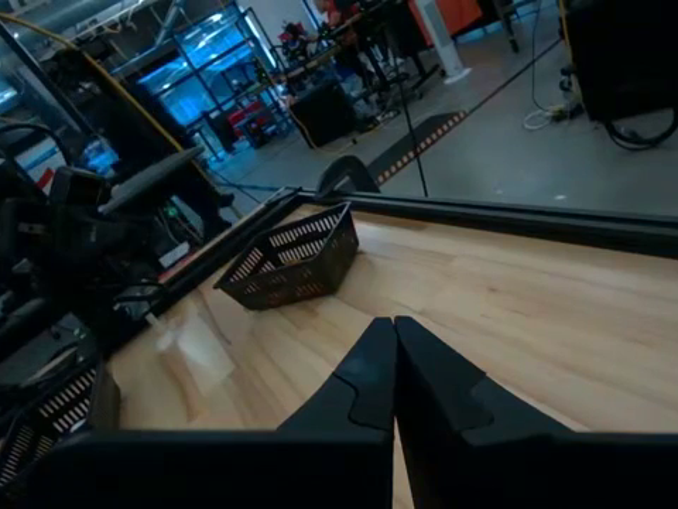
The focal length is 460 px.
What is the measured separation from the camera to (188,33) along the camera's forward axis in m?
4.857

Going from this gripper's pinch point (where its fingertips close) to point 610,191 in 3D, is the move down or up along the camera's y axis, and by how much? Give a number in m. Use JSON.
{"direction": "up", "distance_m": 0.287}

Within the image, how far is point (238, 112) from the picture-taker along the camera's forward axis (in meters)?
5.245

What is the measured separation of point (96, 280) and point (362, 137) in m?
4.306

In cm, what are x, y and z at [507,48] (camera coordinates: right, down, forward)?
(169.0, -205.7, 456.2)

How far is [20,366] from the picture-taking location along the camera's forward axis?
40.56 inches

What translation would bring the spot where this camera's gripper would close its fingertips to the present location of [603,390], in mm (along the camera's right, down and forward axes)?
(131, 55, 136)

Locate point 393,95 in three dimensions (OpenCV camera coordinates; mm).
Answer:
(596, -1738, 5028)

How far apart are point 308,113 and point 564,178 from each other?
312.0 cm

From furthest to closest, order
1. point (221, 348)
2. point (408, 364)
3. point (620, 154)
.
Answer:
point (620, 154) → point (221, 348) → point (408, 364)

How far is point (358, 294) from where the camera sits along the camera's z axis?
18.07 inches

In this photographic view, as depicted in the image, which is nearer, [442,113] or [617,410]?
[617,410]

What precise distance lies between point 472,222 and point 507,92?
3613mm

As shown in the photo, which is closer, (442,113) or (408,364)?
(408,364)

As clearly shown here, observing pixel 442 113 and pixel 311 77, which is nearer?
pixel 442 113

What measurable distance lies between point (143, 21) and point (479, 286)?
5.446m

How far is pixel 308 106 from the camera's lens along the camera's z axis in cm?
473.3

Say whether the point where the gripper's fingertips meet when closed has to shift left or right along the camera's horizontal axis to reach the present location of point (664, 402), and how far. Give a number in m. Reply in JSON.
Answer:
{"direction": "right", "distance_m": 0.149}

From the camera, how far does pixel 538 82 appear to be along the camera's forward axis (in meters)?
3.417

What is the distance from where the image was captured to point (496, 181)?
8.255 ft

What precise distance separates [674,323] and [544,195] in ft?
6.875

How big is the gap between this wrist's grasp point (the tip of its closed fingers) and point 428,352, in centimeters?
2.6

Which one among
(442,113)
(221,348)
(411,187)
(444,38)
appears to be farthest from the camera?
(444,38)

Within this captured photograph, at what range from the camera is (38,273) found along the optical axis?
0.627m

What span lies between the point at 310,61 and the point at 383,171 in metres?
1.832

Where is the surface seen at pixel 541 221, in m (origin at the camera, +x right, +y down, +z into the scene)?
(0.167, -0.027, 0.376)

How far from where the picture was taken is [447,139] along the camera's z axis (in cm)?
349.6
